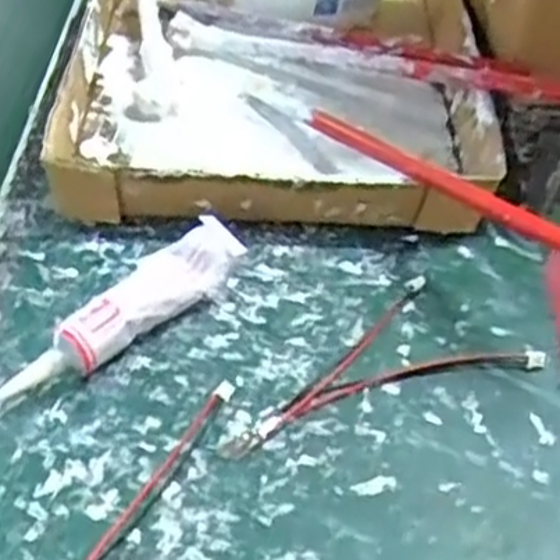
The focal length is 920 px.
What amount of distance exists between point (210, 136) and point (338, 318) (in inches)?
7.55

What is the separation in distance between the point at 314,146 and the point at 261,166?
0.051 m

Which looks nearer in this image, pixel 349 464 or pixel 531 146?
pixel 349 464

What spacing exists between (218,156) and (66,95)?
117 millimetres

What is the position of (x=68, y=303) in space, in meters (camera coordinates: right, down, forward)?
(-0.102, 0.011, 0.446)

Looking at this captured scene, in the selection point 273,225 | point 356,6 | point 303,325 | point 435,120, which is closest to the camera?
point 303,325

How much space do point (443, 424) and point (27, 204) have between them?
251 mm

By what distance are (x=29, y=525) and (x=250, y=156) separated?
0.926ft

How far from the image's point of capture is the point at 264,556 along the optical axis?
36.0cm

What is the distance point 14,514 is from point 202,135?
292 millimetres

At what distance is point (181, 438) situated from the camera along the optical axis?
0.395 m

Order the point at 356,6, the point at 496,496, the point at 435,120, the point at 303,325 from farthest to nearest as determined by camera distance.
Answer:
the point at 356,6
the point at 435,120
the point at 303,325
the point at 496,496

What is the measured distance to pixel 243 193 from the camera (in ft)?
1.560

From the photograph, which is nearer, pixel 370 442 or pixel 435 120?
pixel 370 442

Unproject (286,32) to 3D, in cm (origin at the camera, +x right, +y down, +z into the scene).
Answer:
(0.4, -15.8, 58.4)

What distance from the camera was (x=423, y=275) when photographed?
46.1 centimetres

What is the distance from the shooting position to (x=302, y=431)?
399mm

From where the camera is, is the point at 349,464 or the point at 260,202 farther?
the point at 260,202

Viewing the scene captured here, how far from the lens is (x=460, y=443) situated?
39.7 centimetres

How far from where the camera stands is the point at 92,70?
0.574 meters

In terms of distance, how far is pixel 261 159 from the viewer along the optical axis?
1.863ft

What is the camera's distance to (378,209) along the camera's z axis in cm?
47.8

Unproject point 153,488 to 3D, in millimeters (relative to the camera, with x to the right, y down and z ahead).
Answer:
(-52, 85, 380)
